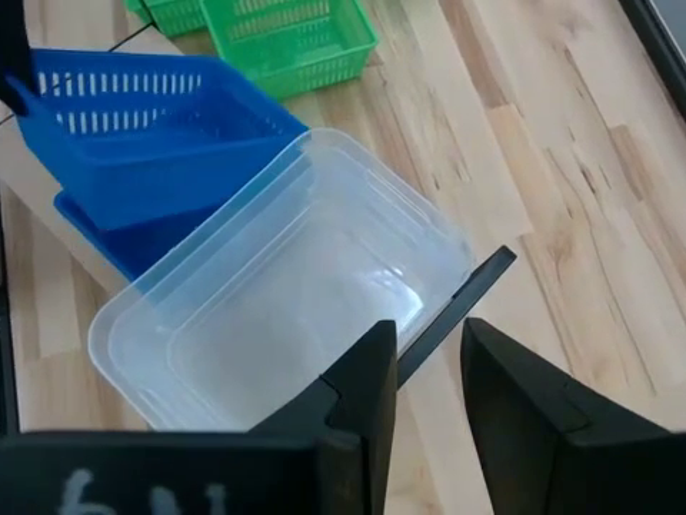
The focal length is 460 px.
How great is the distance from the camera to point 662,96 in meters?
0.515

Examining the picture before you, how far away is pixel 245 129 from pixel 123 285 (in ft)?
0.538

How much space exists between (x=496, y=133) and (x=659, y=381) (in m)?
0.299

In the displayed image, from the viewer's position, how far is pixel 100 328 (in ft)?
0.877

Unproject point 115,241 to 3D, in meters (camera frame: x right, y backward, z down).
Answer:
(-0.163, -0.349, -0.012)

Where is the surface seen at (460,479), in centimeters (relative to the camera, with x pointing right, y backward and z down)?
(10.2, -39.1, 19.2)

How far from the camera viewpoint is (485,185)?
18.85 inches

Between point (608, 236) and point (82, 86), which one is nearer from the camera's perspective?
point (82, 86)

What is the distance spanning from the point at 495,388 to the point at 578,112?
0.528m

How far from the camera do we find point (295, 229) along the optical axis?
37.7cm

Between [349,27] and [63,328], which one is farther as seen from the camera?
[349,27]

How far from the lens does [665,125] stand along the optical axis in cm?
50.3

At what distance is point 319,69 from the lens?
1.561 ft

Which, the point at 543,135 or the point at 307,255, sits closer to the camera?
the point at 307,255

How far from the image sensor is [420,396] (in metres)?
0.413

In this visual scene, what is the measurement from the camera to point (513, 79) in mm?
522

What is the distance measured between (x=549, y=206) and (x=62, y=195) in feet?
1.427

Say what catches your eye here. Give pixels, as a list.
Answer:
- clear basket (280, 299)
